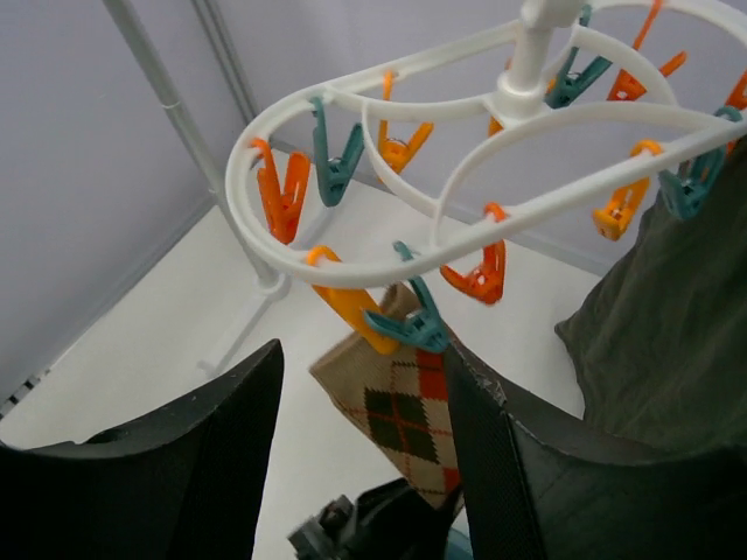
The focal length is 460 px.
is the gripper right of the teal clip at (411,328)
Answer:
No
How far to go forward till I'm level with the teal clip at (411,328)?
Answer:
~1.6 in
